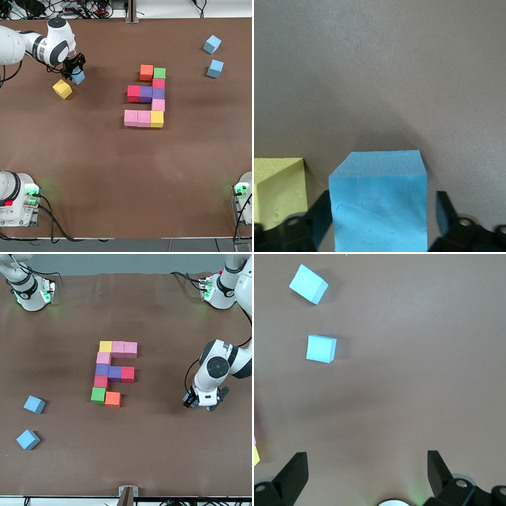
Depth check: which is nearer the camera, the light blue block at (379, 207) or the point at (418, 133)?
[a] the point at (418, 133) [b] the light blue block at (379, 207)
Answer: b
How far away from the viewer does the point at (458, 28) sit?
[a] 25.8 in [b] 6.3 in [c] 12.8 in [d] 3.1 in
Answer: b
What's nearer the camera in this picture, the point at (388, 228) or the point at (439, 35)?
[a] the point at (388, 228) [b] the point at (439, 35)
Answer: a
